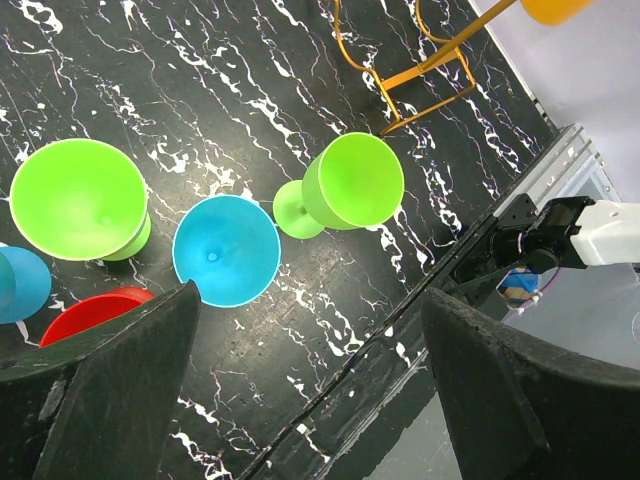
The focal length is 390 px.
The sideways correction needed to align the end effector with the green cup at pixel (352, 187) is 4.1 centimeters to the right.
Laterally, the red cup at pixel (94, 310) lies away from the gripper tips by 15.3 centimeters to the left.
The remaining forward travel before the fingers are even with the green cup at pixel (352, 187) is 22.1 centimeters.
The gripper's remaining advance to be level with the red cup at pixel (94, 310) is 5.8 centimeters.
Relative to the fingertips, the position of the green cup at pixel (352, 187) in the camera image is higher.
